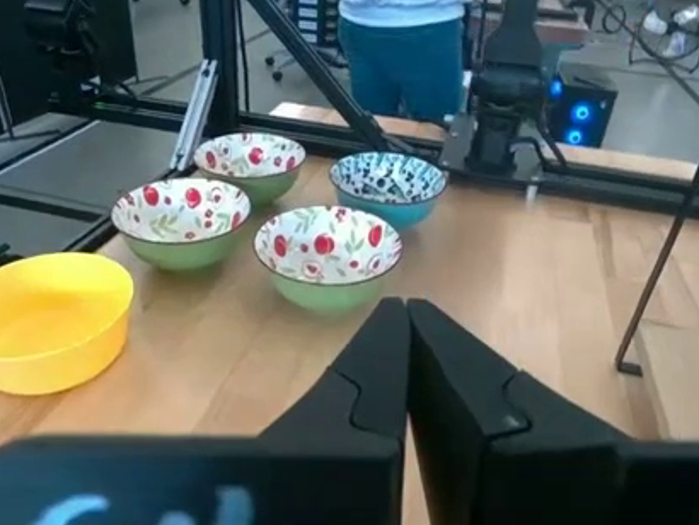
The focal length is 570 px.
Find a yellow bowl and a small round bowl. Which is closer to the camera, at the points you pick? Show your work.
Yellow bowl: pixel (34, 321), depth ≈ 42.0 cm
Small round bowl: pixel (178, 217), depth ≈ 54.5 cm
Depths: 42.0 < 54.5
Closer: yellow bowl
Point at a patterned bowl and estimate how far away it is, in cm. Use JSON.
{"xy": [254, 159], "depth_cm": 66.8}
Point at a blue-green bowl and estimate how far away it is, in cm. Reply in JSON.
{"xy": [391, 184], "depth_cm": 63.7}
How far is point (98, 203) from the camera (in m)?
2.423
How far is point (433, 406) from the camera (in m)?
0.080
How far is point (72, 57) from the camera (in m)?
0.813
